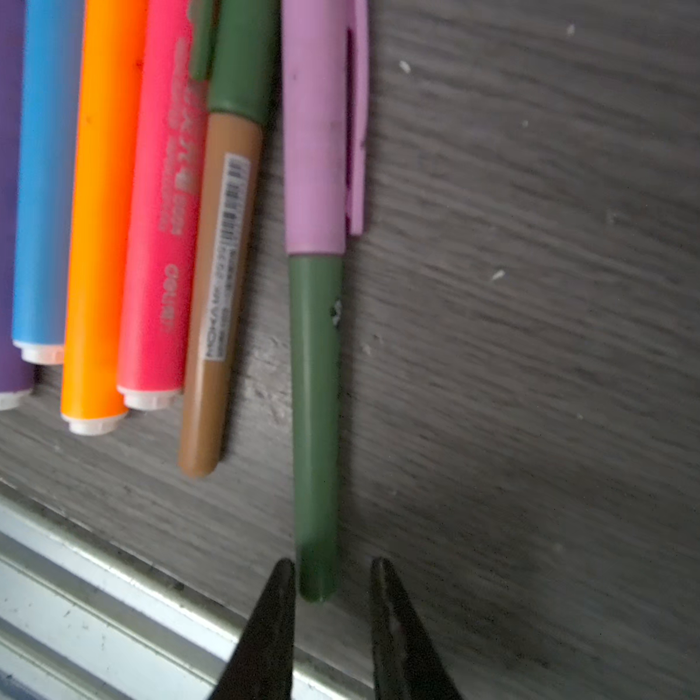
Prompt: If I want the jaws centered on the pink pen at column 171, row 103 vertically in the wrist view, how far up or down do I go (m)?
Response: up: 0.094 metres

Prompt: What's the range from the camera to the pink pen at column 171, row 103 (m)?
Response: roughly 0.079 metres

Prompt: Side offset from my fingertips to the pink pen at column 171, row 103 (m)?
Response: left: 0.036 metres

